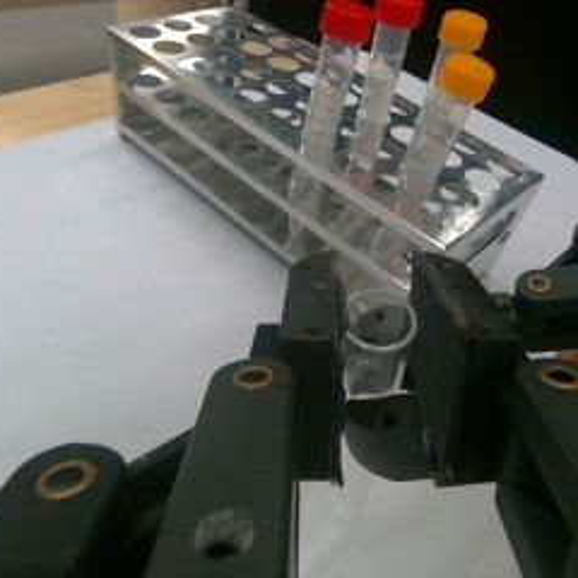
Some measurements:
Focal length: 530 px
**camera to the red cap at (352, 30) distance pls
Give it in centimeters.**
21.1 centimeters

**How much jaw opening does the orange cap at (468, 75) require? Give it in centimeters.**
2.0 centimeters

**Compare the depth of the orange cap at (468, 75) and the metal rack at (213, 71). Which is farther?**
the metal rack

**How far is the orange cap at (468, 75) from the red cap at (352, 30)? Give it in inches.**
2.0 inches

